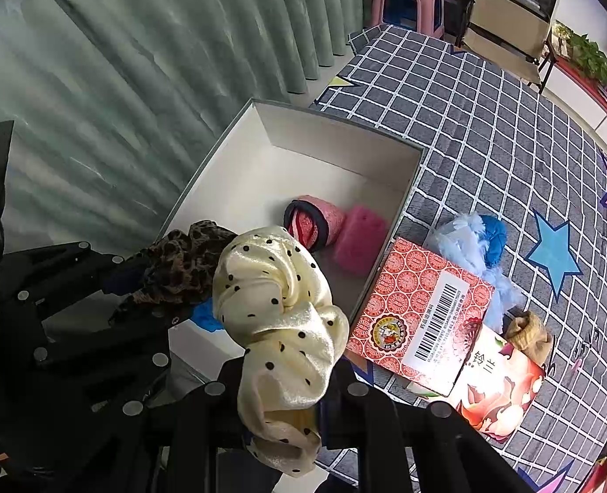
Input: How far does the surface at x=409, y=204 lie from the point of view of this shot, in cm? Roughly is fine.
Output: 32 cm or so.
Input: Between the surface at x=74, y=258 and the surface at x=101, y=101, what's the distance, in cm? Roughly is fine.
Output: The distance is about 60 cm.
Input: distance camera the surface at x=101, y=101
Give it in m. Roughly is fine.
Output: 0.44 m from the camera.
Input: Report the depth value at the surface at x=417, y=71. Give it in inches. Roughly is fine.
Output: The camera is 15 in from the surface at x=417, y=71.
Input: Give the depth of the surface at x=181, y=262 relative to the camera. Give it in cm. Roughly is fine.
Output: About 12 cm from the camera.
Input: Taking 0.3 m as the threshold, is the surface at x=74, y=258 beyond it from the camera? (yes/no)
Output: No.
